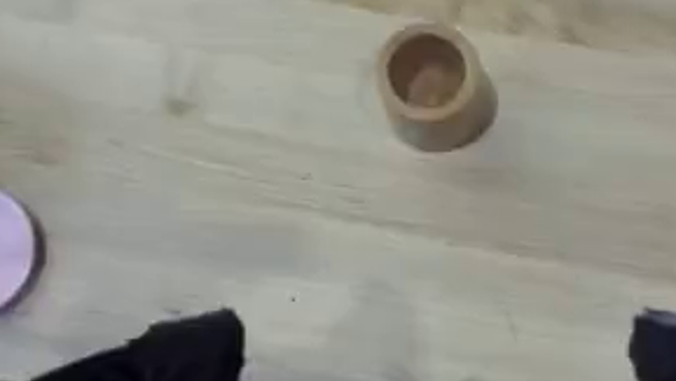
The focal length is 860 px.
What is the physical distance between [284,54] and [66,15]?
14.7 centimetres

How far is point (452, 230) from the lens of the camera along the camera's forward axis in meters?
0.513

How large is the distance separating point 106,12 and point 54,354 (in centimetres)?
22.1

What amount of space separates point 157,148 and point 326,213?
116 millimetres

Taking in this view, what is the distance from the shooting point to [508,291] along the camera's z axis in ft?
1.634

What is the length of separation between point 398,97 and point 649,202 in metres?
0.161

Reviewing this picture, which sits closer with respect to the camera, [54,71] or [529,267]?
[529,267]

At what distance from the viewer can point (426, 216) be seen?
0.518 metres

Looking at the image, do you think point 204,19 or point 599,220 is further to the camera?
point 204,19

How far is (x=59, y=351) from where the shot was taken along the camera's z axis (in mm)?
539

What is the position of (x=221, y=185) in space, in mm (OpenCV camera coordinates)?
(-71, -2, 545)

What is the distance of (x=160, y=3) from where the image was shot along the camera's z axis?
58.2cm

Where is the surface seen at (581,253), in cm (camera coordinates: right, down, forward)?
(14.5, 3.7, 49.6)

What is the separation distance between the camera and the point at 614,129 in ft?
1.676

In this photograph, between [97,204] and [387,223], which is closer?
[387,223]

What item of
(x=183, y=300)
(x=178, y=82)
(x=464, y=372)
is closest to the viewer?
(x=464, y=372)

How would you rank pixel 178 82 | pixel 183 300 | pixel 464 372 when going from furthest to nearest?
1. pixel 178 82
2. pixel 183 300
3. pixel 464 372

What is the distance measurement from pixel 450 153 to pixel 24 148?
0.886 feet

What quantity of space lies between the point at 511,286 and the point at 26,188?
309 millimetres

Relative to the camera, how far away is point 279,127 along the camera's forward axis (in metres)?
0.548

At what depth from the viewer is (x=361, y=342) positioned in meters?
0.506

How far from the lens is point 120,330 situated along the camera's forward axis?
534mm

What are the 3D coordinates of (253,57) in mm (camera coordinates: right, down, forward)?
(-52, -83, 562)
